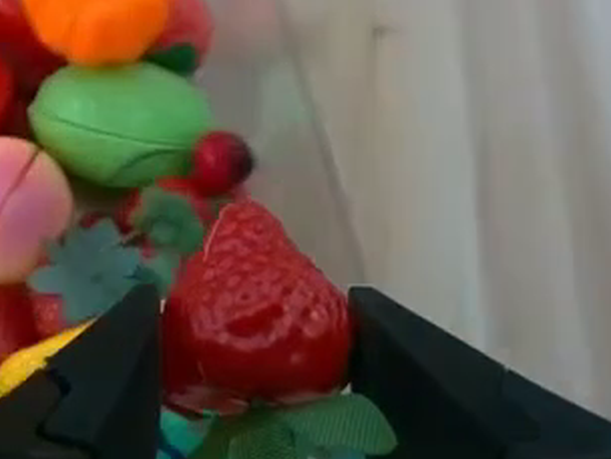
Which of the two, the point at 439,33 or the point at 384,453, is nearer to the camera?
the point at 384,453

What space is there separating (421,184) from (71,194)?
156 millimetres

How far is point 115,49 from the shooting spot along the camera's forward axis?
21.3 cm

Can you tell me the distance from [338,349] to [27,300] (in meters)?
0.15

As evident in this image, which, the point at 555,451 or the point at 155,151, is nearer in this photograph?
the point at 555,451

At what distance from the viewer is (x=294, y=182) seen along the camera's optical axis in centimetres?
28.8

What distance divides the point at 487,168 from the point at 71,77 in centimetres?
19.2

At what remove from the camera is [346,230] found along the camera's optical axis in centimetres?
28.7

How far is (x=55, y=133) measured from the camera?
223 millimetres

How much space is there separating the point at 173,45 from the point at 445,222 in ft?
0.46

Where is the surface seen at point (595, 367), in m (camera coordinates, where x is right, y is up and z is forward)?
(0.119, -0.057, 0.299)

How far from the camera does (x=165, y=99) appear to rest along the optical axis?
23.3 cm

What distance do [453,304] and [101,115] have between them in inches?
6.52

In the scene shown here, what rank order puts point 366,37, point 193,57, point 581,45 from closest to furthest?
1. point 193,57
2. point 366,37
3. point 581,45

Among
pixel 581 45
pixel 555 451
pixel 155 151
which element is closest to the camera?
pixel 555 451

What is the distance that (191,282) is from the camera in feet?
0.32

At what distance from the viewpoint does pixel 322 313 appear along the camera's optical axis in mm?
96

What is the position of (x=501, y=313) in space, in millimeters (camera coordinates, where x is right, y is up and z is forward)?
(81, -35, 295)

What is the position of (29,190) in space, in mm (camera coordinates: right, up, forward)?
(-95, 13, 211)

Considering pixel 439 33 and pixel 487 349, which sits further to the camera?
pixel 439 33

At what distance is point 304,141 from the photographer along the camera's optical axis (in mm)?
295

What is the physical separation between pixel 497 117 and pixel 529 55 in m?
0.04

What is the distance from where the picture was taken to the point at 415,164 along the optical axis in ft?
1.01
